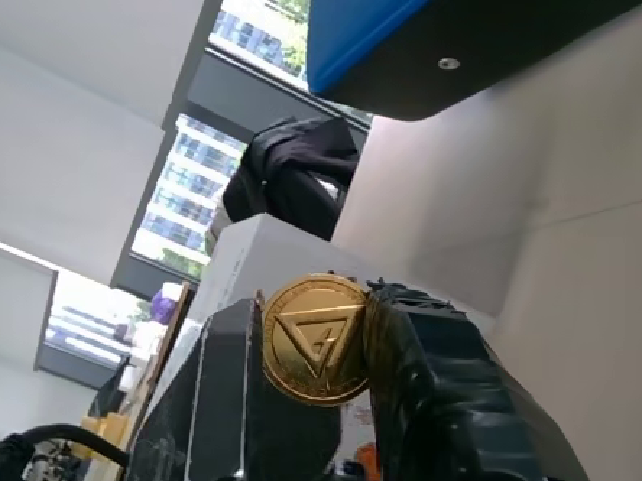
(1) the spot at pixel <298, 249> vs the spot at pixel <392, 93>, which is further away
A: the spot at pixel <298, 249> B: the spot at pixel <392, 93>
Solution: B
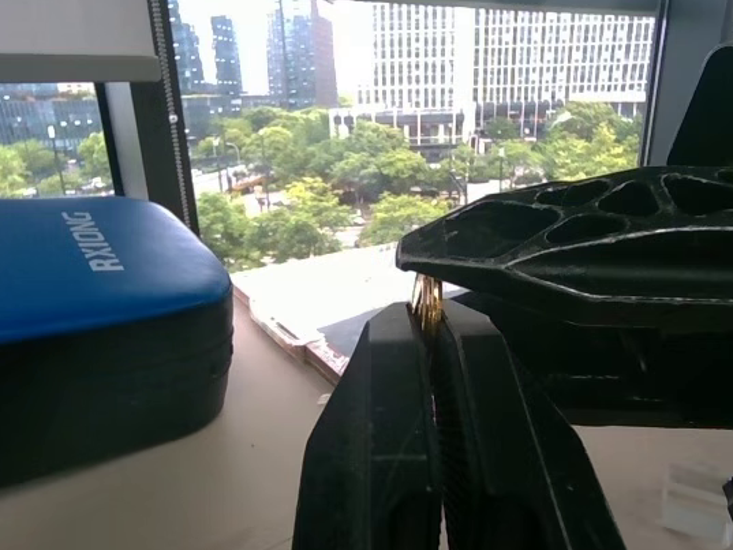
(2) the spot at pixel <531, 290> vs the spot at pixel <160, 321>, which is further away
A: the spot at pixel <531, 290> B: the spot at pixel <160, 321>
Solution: B
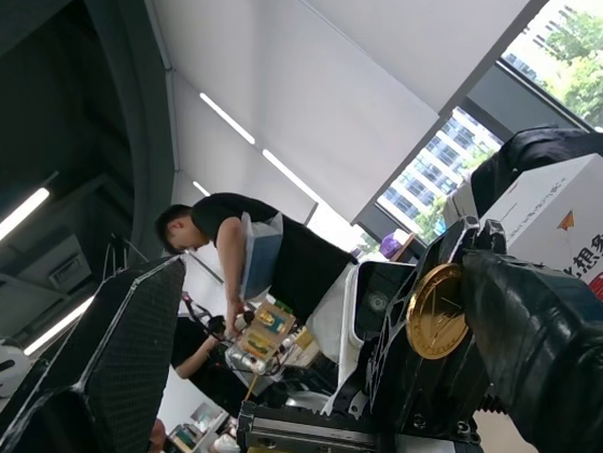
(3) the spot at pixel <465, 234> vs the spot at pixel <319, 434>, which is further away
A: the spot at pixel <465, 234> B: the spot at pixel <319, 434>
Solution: B
